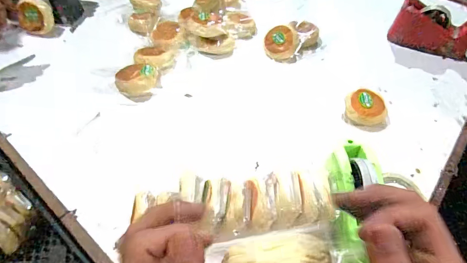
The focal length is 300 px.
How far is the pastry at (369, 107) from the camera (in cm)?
66.5
